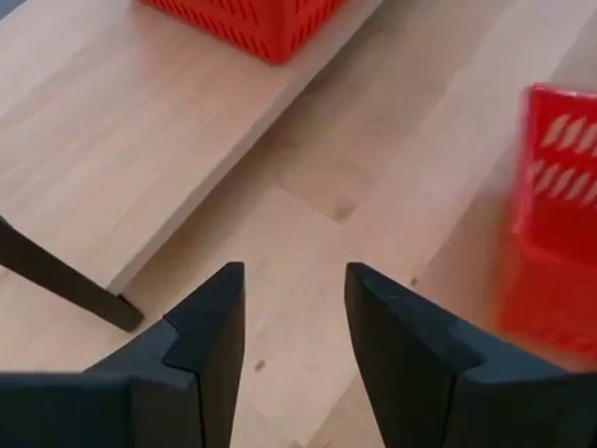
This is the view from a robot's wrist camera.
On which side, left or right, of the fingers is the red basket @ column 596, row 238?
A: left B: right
B
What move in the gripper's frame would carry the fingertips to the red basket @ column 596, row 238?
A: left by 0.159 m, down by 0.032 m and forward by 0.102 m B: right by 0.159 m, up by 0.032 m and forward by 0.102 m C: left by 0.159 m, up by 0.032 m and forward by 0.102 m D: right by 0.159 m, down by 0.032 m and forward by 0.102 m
D
